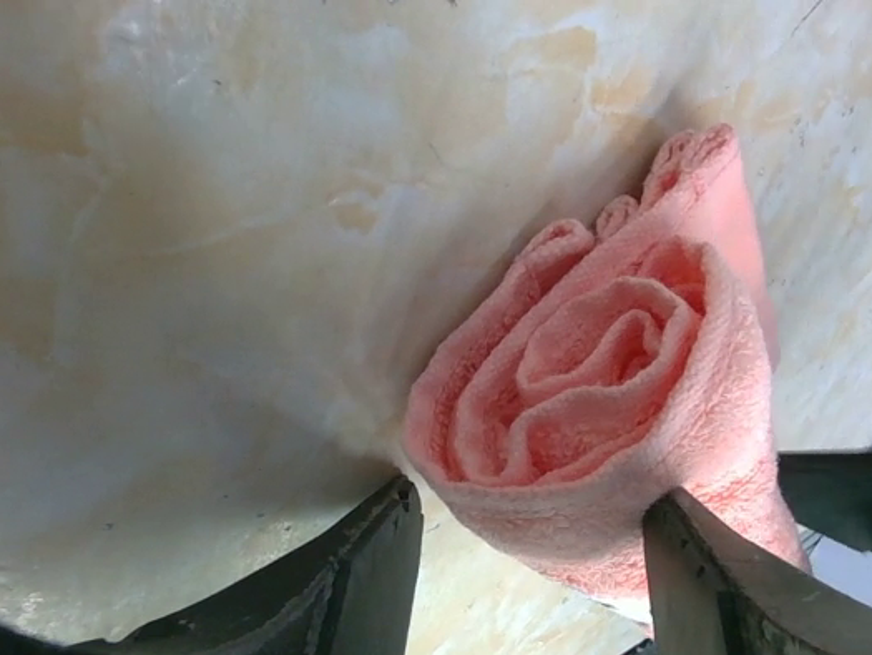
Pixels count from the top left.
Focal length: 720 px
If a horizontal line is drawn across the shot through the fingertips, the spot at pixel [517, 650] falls below it.
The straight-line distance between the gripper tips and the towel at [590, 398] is 3.2 cm.
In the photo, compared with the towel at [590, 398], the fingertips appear lower.
